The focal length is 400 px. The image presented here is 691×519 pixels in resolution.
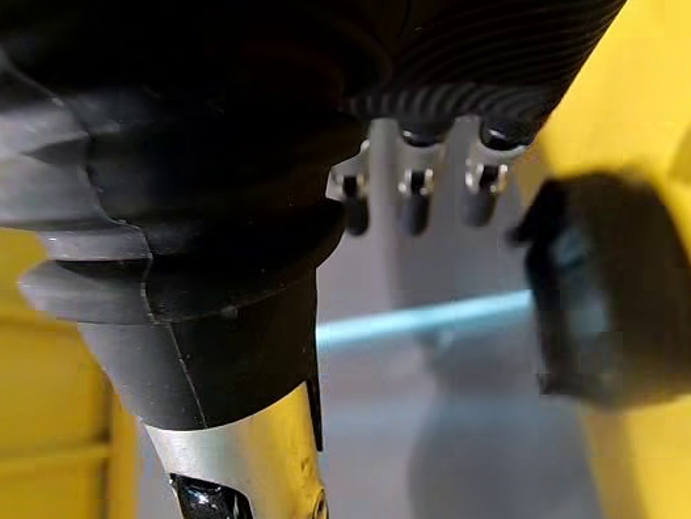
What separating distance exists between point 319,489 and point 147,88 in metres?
0.10

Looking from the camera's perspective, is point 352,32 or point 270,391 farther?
point 270,391

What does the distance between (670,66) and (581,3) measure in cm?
17.4

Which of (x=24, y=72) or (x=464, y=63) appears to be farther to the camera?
(x=464, y=63)

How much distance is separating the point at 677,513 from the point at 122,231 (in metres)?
0.19

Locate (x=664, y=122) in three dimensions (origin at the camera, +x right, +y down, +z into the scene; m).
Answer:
(0.161, -0.069, 0.197)

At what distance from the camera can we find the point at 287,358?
81mm

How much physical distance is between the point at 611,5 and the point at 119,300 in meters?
0.10

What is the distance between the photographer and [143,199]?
0.173 ft

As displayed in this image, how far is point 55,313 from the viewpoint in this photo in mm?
64

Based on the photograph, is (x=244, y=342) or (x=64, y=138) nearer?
(x=64, y=138)

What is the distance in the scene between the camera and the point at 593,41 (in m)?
0.08

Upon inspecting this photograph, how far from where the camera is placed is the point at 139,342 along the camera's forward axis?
0.224ft

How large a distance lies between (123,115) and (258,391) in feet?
0.18

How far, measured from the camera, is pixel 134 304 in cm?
6.1

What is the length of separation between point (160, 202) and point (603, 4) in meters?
0.09

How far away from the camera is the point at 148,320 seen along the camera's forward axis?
0.201 feet

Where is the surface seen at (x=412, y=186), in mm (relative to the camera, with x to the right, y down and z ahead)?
(29, -32, 174)

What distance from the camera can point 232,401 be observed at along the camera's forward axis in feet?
0.26

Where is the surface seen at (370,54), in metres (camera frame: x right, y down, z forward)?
(0.004, -0.031, 0.062)

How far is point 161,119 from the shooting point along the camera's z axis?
0.167 feet
